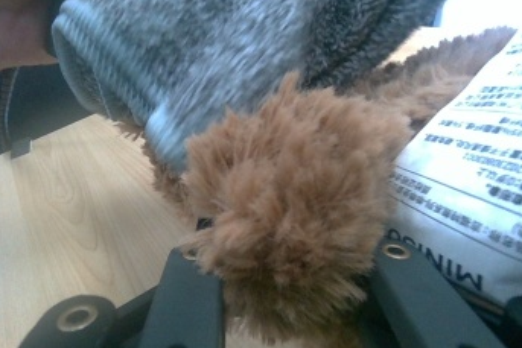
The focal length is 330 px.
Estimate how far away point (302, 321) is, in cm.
6.9
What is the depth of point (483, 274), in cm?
6.8
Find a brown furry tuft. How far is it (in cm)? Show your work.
Location: (291, 163)
Edge pixels: (246, 328), (313, 92)
Size in the image = √((313 - 246)² + (328 - 92)²) = 245 px
Actual size ≈ 5.6 cm
Depth = focal length × actual size / size in the image = 330 × 5.6 / 245 = 7.5 cm
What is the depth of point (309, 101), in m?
0.079
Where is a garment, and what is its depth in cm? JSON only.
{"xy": [168, 60], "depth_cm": 12.1}
